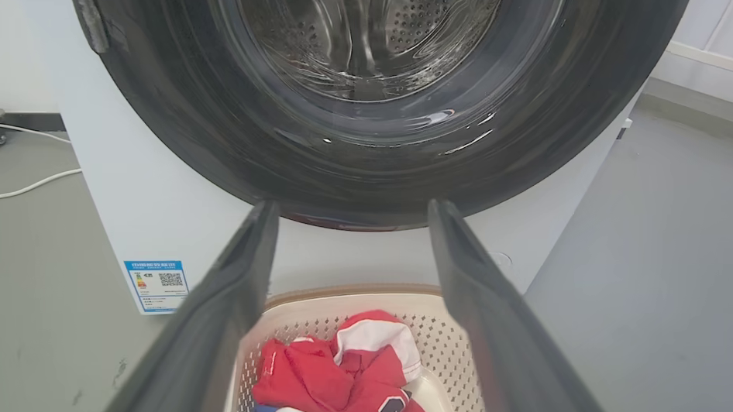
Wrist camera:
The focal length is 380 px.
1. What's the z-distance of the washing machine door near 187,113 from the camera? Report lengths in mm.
It's roughly 331mm from the lens.
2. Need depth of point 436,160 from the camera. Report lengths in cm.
Close to 40.0cm.
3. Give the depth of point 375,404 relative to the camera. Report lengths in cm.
About 44.3cm from the camera.
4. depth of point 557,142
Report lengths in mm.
Point 557,142 sits about 388mm away.
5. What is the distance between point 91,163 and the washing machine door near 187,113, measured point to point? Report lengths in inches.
Looks like 5.5in.
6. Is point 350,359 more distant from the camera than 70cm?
No
